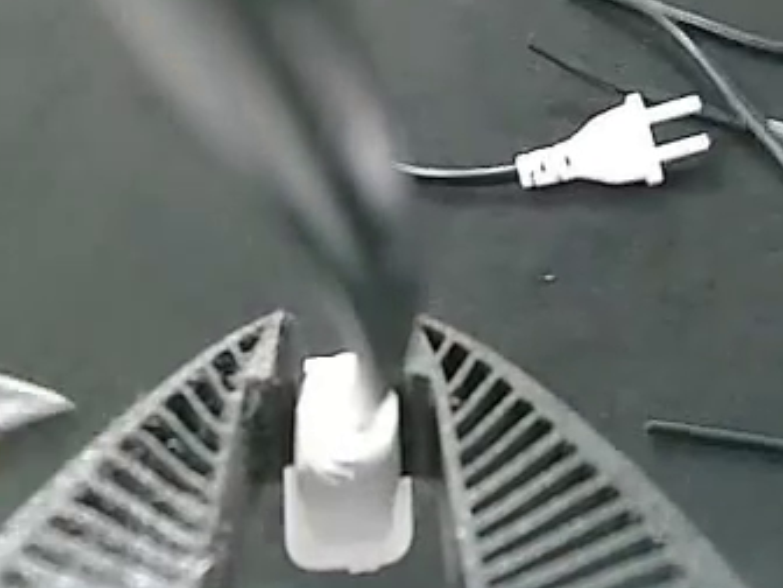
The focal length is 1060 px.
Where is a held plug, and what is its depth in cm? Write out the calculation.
Pixel: (343, 465)
Edges: (289, 465), (401, 459)
Apparent size = √((401 − 289)² + (465 − 459)²) = 112 px
True size ≈ 1.3 cm
Distance from the camera = focal length × true size / apparent size = 1060 × 1.3 / 112 = 12.3 cm
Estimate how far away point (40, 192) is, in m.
0.343
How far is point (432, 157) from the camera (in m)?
0.317
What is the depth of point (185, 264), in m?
0.312
